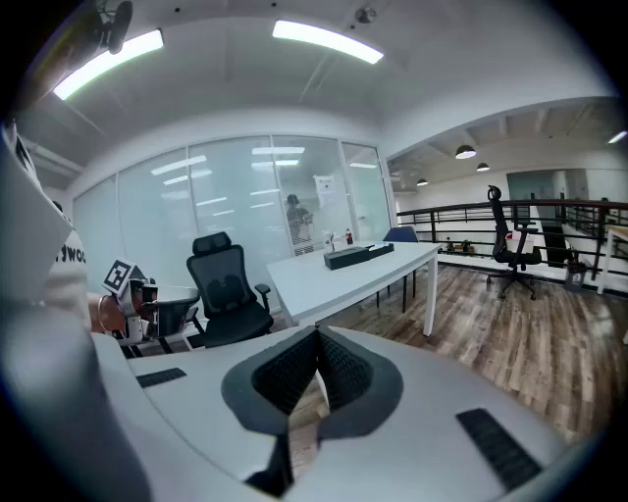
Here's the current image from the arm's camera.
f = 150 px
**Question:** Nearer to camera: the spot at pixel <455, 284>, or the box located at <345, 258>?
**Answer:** The box located at <345, 258>.

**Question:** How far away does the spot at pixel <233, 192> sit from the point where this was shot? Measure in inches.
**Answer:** 61.3 inches.

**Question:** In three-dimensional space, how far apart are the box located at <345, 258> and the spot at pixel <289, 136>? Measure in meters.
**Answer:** 2.021 meters.

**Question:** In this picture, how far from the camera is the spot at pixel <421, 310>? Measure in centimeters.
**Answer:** 127.3 centimeters.

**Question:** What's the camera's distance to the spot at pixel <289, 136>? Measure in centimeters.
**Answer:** 177.3 centimeters.

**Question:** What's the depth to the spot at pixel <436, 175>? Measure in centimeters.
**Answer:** 278.6 centimeters.

